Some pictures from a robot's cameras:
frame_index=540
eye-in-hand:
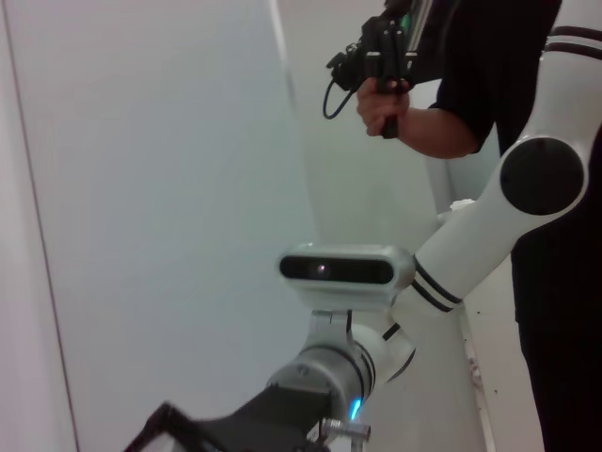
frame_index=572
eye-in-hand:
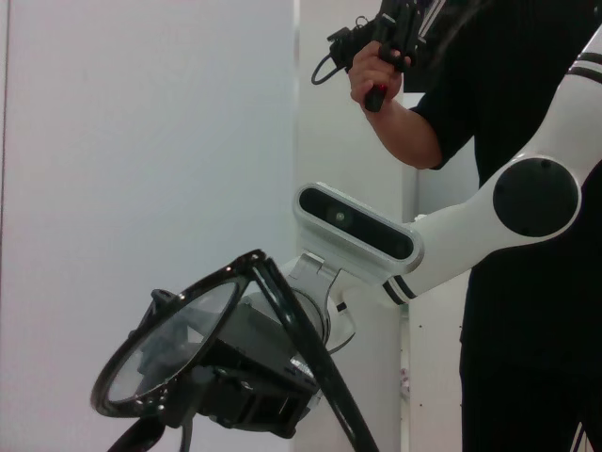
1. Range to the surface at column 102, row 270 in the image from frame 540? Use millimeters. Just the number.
814
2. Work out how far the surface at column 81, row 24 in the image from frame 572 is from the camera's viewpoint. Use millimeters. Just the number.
770
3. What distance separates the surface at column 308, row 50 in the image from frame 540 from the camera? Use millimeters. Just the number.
1762
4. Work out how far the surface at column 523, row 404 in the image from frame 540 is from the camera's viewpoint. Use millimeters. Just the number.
1602
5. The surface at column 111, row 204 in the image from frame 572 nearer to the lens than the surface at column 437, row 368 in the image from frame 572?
yes
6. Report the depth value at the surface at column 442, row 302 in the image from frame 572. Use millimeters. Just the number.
1667
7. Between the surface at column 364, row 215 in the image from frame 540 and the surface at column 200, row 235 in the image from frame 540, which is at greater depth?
surface at column 364, row 215 in the image from frame 540
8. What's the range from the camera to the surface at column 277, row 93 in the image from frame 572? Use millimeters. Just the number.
753
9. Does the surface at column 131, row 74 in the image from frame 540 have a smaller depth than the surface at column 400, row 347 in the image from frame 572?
yes
